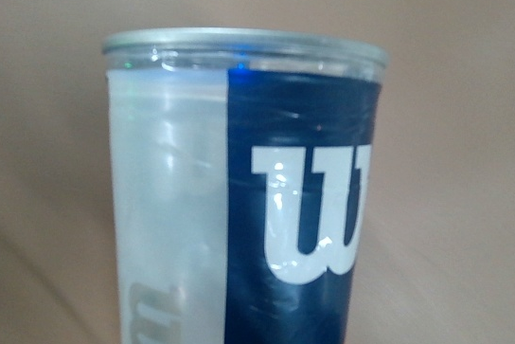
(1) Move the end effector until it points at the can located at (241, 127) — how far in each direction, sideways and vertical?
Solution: Right 0.008 m; up 0.085 m
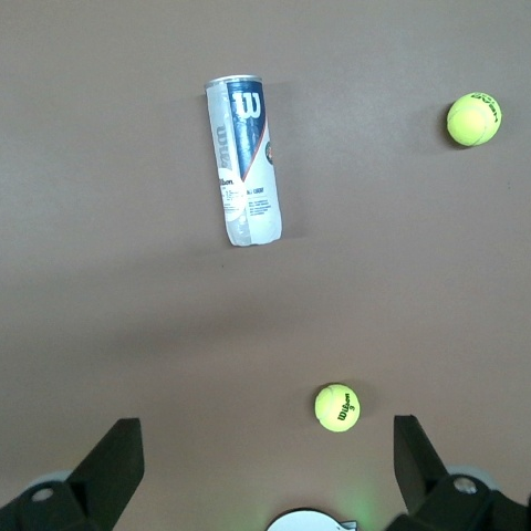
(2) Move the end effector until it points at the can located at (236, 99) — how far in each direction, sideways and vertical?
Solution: Left 0.059 m; up 0.220 m
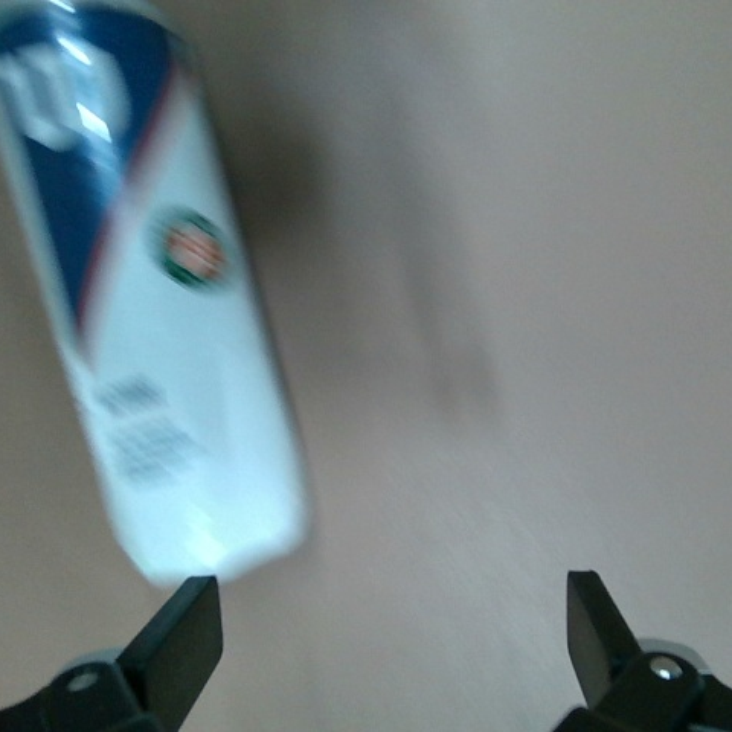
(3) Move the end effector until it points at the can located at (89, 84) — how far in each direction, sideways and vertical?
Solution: Left 0.095 m; up 0.144 m
